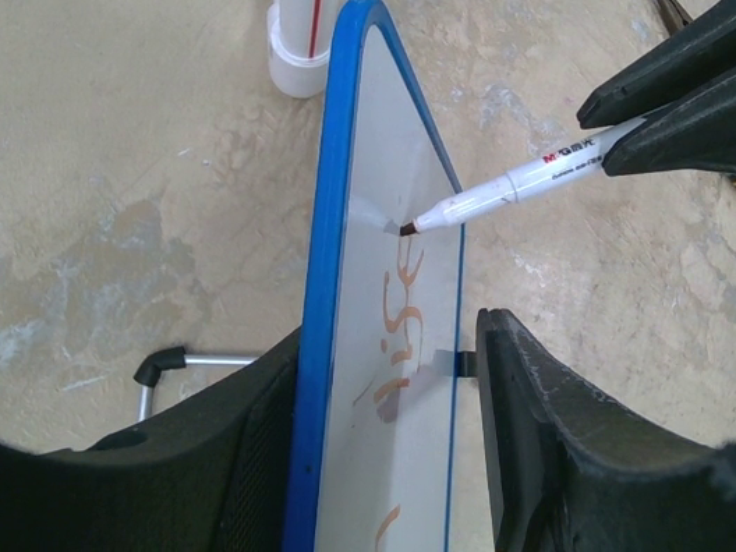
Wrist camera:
remaining end effector advance to the marker located at <570, 162> (cm) = 4.0
the marker located at <570, 162> left-right relation to gripper = right
the blue-rimmed whiteboard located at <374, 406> offset left or right of the gripper (cm) = 0.9 to the left
